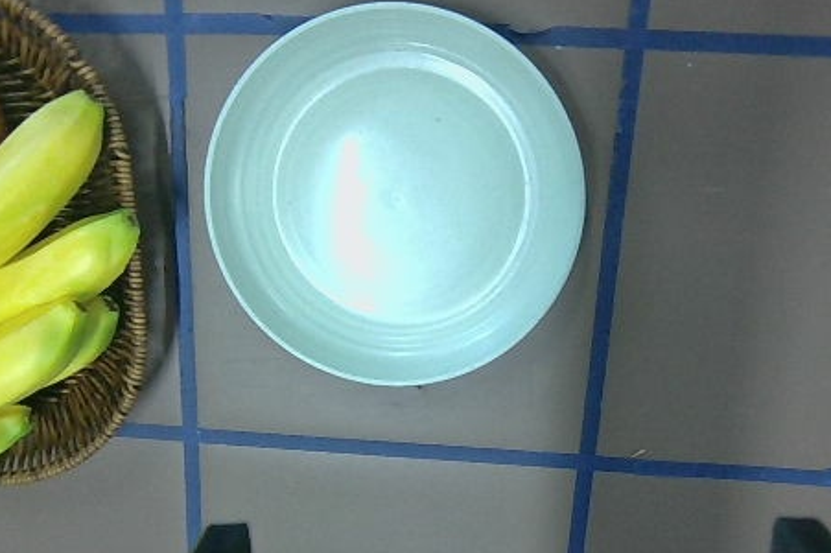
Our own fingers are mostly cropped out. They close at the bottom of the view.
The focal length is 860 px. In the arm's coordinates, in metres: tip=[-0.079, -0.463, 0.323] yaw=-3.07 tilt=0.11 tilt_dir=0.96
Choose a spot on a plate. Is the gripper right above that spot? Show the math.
Plate: pixel (393, 174)
Going straight down, the gripper lands at: (520, 235)
Offset right in the image ≈ -0.068 m
Offset up in the image ≈ 0.033 m
Image right, in the arm's axes = (cos(yaw), sin(yaw)) = (cos(-3.07), sin(-3.07)) = (-0.997, -0.072)
Image up, in the arm's axes = (-sin(yaw), cos(yaw)) = (0.072, -0.997)
Move = offset right × image right + offset up × image up = -0.068 × (-0.997, -0.072) + 0.033 × (0.072, -0.997) = (0.070, -0.028) m
Goal = tip + move = (-0.079, -0.463) + (0.070, -0.028) = (-0.009, -0.491) m
Distance to move = √(0.070² + (-0.028)²) = 0.075 m
Lined up (within 0.02 m)? 0.075 ≥ 0.02, so no
